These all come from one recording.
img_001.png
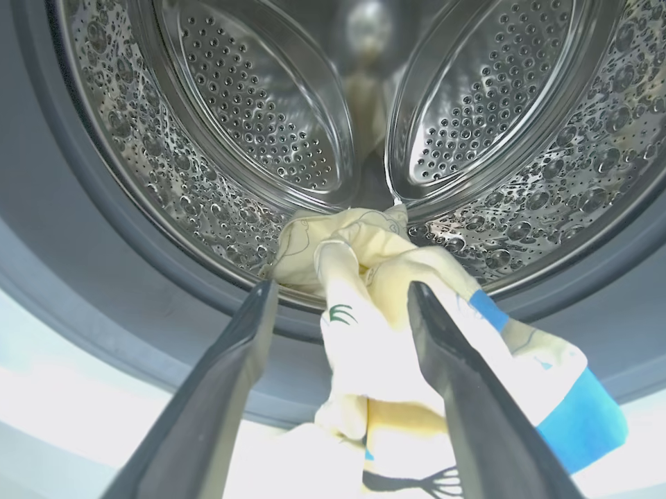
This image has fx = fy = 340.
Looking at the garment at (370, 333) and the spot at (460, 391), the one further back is the garment at (370, 333).
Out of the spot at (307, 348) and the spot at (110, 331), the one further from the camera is the spot at (307, 348).
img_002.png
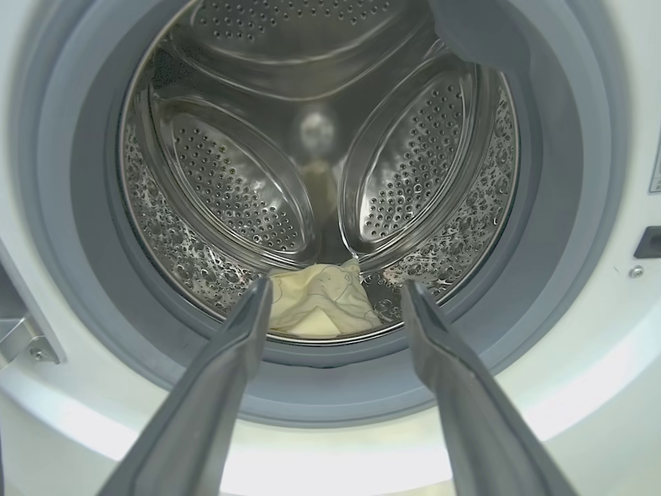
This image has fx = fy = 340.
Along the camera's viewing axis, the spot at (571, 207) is 19 centimetres out.
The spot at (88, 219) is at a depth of 20 centimetres.
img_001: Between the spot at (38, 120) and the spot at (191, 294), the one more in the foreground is the spot at (38, 120).
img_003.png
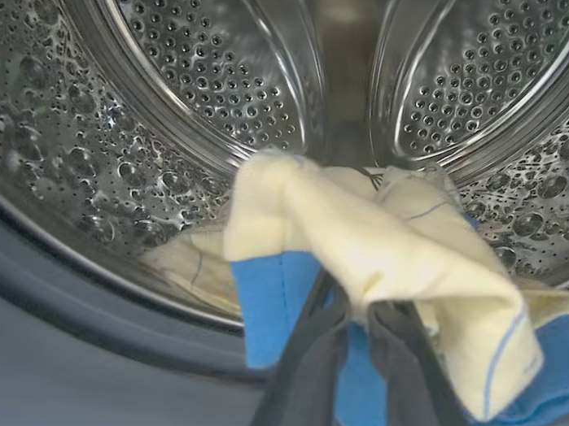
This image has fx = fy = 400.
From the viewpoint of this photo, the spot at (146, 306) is 19 centimetres away.
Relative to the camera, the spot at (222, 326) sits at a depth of 20 centimetres.
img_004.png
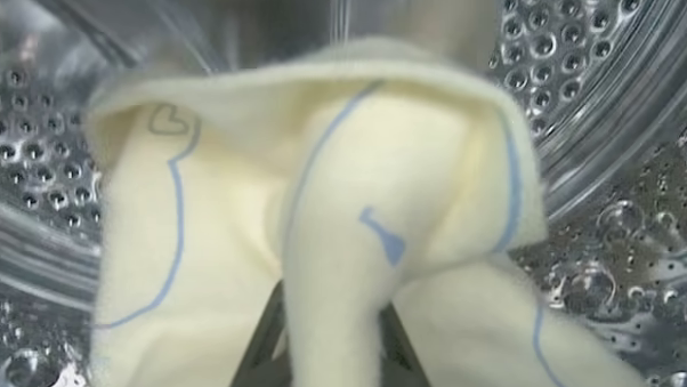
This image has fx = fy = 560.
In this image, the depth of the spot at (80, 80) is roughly 28 centimetres.
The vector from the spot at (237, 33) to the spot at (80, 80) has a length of 9 centimetres.
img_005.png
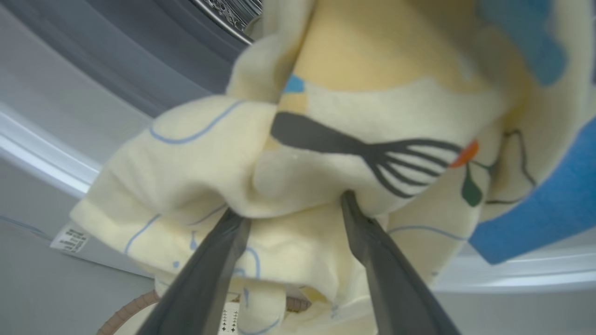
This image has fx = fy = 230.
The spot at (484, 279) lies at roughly 14 centimetres from the camera.
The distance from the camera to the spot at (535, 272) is 13 centimetres.
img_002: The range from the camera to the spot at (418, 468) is 30 centimetres.
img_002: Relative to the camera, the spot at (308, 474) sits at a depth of 30 centimetres.
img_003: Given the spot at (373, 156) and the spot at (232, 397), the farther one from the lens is the spot at (373, 156).
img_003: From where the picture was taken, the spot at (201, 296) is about 21 centimetres away.
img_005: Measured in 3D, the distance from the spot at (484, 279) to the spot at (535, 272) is 3 centimetres.
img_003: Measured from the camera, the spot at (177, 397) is 17 centimetres away.
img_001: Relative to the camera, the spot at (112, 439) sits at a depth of 20 centimetres.
